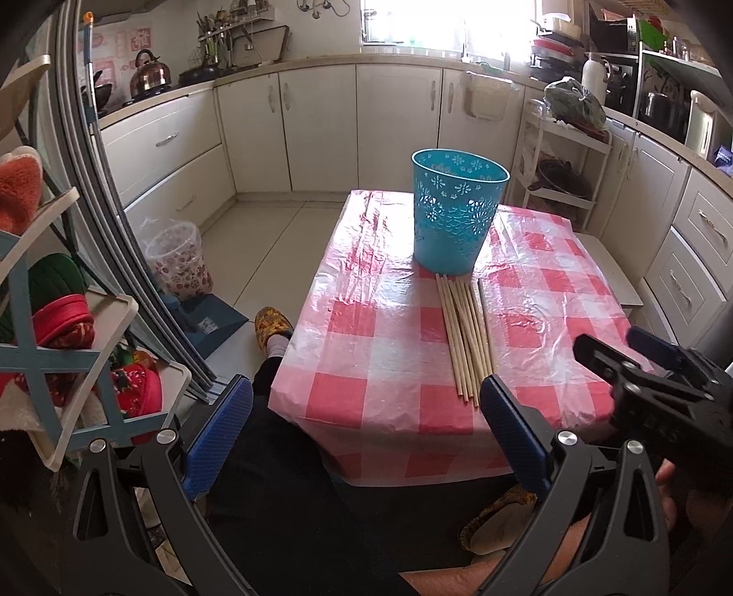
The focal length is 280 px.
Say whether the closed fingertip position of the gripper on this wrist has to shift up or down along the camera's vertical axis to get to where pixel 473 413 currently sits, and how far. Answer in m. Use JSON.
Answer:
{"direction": "down", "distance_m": 0.083}

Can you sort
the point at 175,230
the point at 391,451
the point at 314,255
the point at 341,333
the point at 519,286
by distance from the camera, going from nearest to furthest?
the point at 391,451 < the point at 341,333 < the point at 519,286 < the point at 175,230 < the point at 314,255

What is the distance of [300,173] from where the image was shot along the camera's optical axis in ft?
4.43

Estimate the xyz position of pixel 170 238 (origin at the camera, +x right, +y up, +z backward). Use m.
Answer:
(-0.727, 0.222, -0.858)

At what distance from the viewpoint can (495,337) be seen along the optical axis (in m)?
0.33

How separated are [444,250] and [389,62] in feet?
3.48

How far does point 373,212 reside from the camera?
52.8cm

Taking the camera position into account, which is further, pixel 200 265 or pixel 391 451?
pixel 200 265

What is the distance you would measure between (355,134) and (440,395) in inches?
48.88

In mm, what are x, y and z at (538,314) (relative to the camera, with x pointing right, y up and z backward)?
(250, -23, -351)

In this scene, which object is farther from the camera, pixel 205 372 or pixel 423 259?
pixel 205 372

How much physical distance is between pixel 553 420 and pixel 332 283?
33.4 centimetres

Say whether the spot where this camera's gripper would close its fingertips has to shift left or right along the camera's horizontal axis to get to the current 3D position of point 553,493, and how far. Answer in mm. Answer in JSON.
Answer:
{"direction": "right", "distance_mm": 46}

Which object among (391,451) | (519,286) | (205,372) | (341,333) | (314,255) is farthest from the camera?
(314,255)

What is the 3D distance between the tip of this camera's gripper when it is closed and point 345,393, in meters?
0.16

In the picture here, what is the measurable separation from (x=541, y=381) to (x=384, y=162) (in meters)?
1.23

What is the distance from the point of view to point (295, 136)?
120.0 cm

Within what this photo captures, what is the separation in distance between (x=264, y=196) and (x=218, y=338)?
975 mm

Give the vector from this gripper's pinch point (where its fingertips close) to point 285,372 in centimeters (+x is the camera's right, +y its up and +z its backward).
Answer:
(-8.4, -4.4, -15.6)

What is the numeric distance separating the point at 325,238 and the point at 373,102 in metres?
0.67

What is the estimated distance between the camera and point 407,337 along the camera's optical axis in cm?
32.8

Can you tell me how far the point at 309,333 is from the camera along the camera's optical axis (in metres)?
0.33

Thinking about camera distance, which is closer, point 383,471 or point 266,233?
point 383,471

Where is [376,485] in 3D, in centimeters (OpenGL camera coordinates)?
(1.6, -25.0, -31.7)

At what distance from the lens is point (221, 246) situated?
1.23 metres

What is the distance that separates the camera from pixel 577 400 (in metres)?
0.25

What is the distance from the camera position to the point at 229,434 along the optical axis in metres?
0.09
